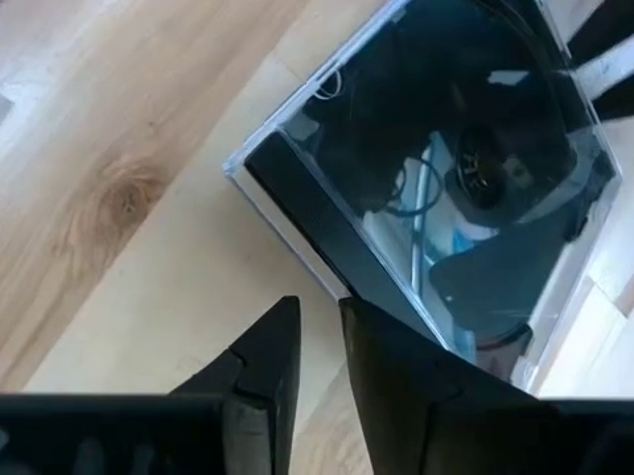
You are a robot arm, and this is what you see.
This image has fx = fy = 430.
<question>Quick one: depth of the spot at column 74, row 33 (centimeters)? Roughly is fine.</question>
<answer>Estimated at 11 centimeters.</answer>
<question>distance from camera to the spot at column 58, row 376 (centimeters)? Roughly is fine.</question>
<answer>12 centimeters, roughly.</answer>
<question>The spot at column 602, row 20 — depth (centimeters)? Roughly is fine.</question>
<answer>Around 18 centimeters.</answer>
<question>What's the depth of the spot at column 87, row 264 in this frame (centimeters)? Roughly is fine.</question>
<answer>12 centimeters, roughly.</answer>
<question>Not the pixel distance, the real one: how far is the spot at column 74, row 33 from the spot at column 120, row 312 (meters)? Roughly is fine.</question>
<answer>Best guess: 0.08 meters.</answer>
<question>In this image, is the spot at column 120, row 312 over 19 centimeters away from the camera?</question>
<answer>no</answer>
